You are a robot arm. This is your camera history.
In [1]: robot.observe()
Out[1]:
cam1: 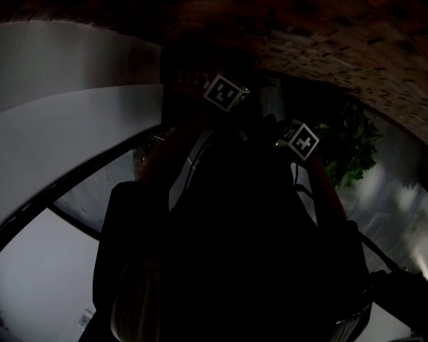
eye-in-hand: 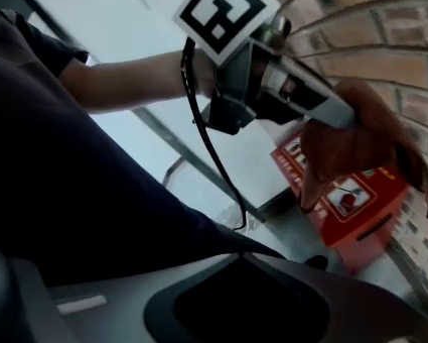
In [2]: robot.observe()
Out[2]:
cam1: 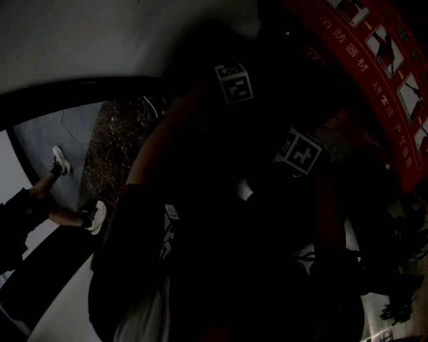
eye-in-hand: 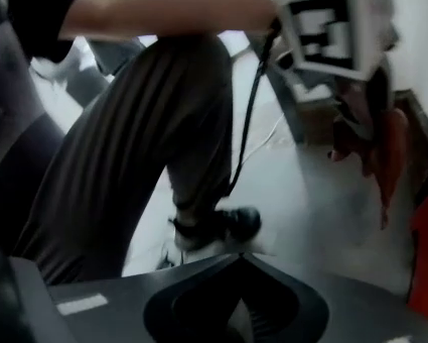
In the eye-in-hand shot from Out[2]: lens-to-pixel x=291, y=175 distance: 0.420 m.
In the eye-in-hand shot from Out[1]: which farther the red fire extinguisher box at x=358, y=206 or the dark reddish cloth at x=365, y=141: The red fire extinguisher box.
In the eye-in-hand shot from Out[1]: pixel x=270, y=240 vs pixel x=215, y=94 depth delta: 0.724 m.
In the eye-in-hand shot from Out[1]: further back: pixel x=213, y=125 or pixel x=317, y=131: Pixel x=213, y=125.
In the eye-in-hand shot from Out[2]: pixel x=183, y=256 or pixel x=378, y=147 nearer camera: Pixel x=378, y=147.
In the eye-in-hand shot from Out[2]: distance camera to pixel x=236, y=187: 0.543 m.
